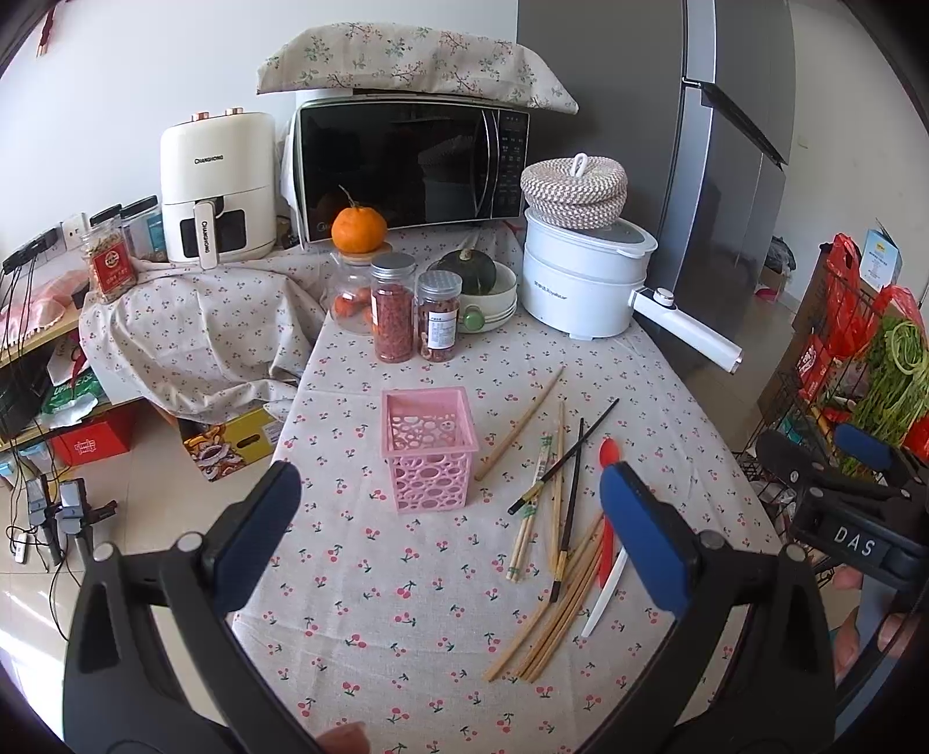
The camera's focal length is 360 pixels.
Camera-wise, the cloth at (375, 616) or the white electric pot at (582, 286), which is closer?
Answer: The cloth is nearer.
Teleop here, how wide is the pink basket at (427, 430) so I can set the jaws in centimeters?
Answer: Close to 7 centimetres.
